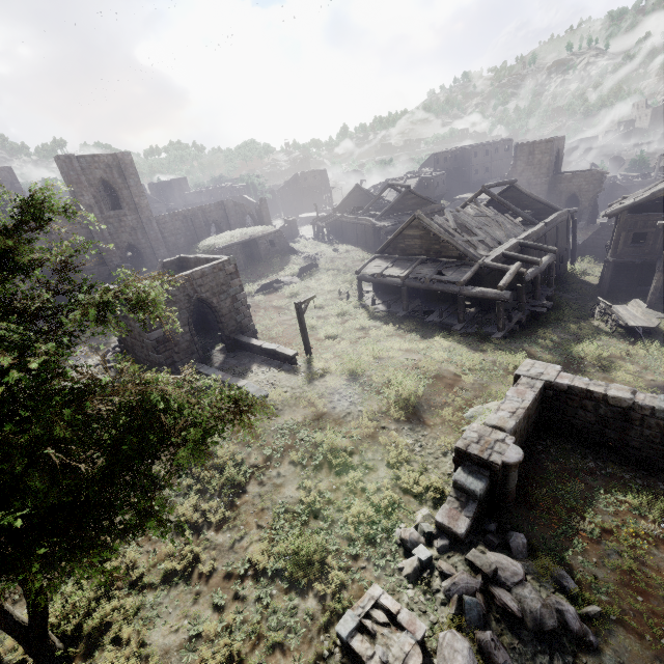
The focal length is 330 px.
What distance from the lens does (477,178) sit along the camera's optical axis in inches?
2322

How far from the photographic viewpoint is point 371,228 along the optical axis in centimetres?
3719

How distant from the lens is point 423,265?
23484 millimetres

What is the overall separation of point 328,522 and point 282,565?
1670 millimetres

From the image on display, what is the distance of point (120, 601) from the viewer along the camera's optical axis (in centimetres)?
820

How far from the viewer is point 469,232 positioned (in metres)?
23.2

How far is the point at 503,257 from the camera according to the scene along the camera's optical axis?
22109 millimetres

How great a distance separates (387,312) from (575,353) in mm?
11845

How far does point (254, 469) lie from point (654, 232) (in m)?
28.0

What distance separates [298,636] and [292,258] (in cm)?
3240

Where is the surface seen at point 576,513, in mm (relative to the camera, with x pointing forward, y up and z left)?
(9680, -5278, -7124)

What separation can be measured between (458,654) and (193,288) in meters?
17.1

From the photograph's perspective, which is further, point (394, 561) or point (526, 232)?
point (526, 232)

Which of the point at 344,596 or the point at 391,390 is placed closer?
the point at 344,596

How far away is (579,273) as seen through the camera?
28891 mm

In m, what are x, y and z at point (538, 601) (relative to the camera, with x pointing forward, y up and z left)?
(7.17, -5.82, -4.47)

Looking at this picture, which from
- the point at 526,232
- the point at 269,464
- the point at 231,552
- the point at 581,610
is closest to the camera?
the point at 581,610

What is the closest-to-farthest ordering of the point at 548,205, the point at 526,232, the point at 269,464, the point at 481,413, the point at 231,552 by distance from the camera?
the point at 231,552 < the point at 269,464 < the point at 481,413 < the point at 526,232 < the point at 548,205

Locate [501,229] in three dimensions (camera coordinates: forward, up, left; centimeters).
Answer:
(2442, 752, -1248)

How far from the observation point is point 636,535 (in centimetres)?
896

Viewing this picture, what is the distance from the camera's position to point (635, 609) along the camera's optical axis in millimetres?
7477

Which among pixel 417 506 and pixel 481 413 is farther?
pixel 481 413

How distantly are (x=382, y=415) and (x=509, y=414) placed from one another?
4.85m
